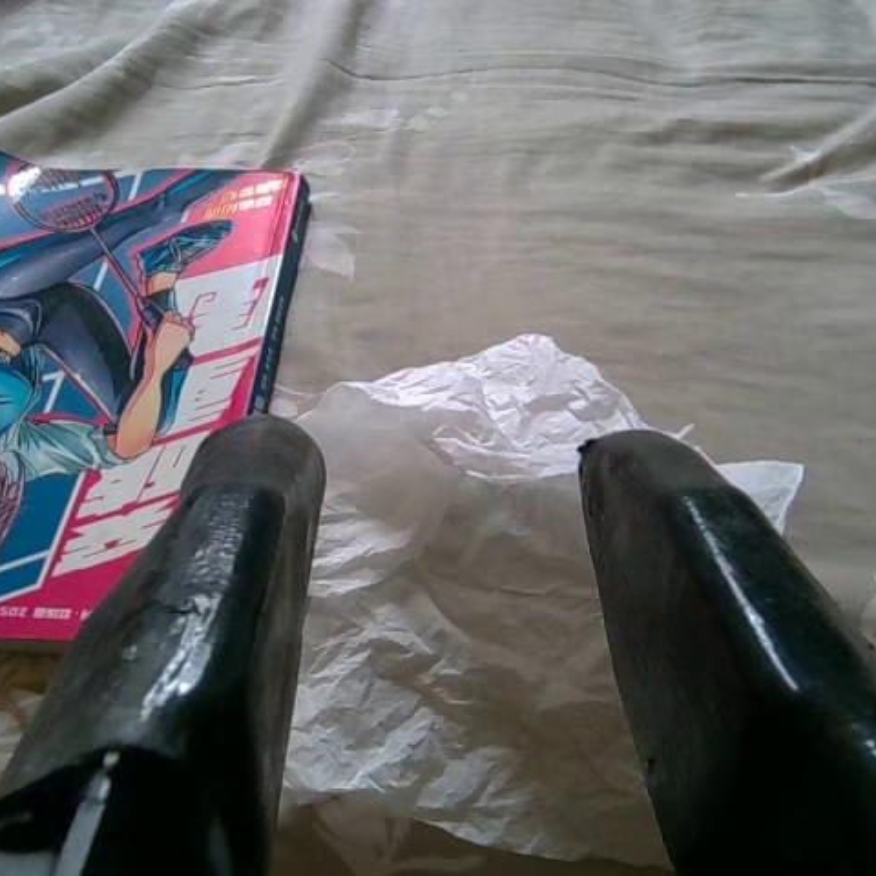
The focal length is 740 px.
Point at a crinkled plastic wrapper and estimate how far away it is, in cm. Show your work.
Position in the image: (458, 710)
Edge pixels: (465, 359), (476, 841)
Apparent size = sqrt((476 - 465)^2 + (841 - 359)^2) = 482 px
Actual size: about 15.3 cm
Distance from the camera = focal length * actual size / apparent size = 740 * 15.3 / 482 = 23.5 cm
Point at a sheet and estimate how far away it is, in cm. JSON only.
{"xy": [743, 199], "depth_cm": 34.4}
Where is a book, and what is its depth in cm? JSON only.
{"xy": [70, 323], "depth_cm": 27.5}
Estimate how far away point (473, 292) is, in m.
0.30
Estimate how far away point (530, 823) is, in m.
0.21
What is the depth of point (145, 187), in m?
0.32
